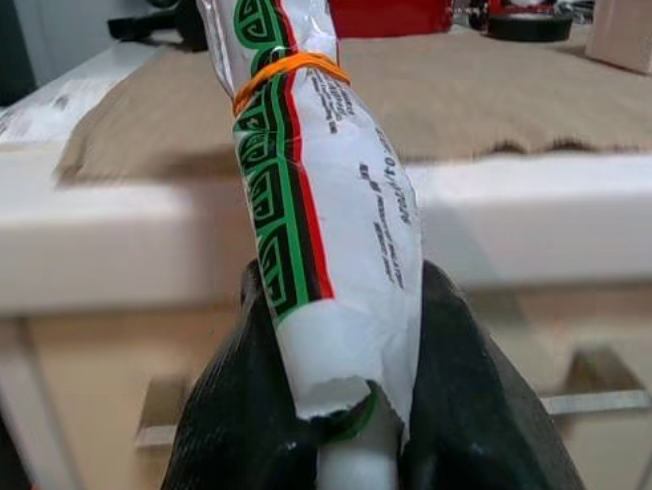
From the viewpoint of this photo, the spot at pixel (438,163) is two hundred four millimetres away.
Of the white packet seen at (327,175) and the spot at pixel (207,255), the one in front from the camera's view is the white packet seen at (327,175).
Between the spot at pixel (137,163) and the spot at pixel (644,444), the one lying at greater depth is the spot at pixel (644,444).
The spot at pixel (157,174) and the white packet seen at (327,175) sit about one hundred thirty-eight millimetres from each other.
